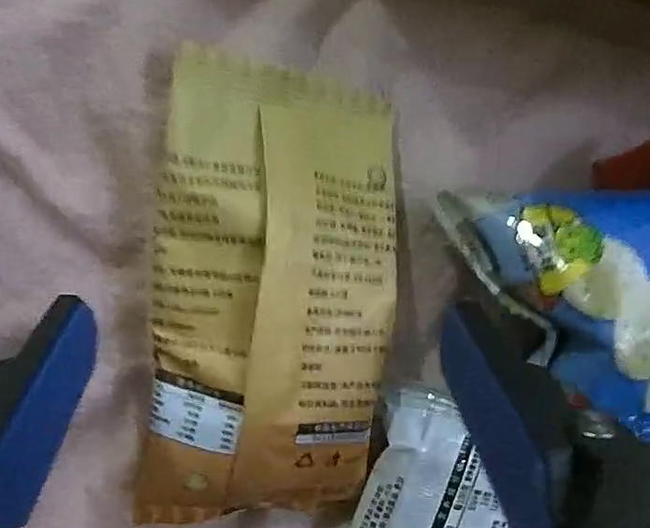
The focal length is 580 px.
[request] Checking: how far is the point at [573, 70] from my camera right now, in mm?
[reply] About 156 millimeters.
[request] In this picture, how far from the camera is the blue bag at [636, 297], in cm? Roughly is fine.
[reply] About 11 centimeters.
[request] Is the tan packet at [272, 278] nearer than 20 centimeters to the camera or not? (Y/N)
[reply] Y.
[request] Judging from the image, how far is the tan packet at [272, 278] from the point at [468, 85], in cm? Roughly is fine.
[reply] About 8 centimeters.
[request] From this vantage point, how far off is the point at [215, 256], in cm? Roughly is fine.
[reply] About 12 centimeters.
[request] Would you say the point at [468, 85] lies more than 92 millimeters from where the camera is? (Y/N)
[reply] Y.
